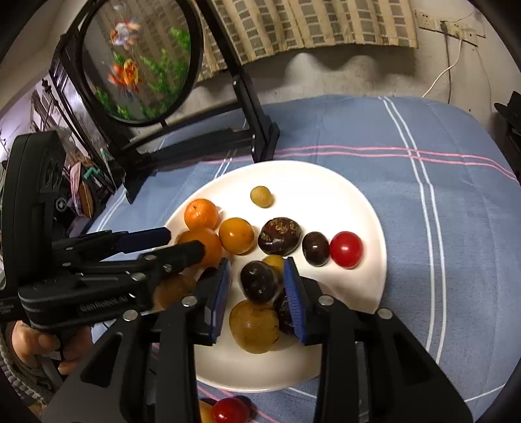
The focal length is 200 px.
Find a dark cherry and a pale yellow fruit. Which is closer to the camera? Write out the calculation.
Dark cherry: at (315, 246), depth ≈ 16.6 cm
Pale yellow fruit: at (261, 196), depth ≈ 23.5 cm
Compare the depths: 16.6 < 23.5
Closer to the camera: dark cherry
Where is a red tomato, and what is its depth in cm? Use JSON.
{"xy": [346, 247], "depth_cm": 15.0}
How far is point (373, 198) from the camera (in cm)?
19.0
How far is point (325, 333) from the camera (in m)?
0.062
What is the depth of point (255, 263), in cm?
14.1
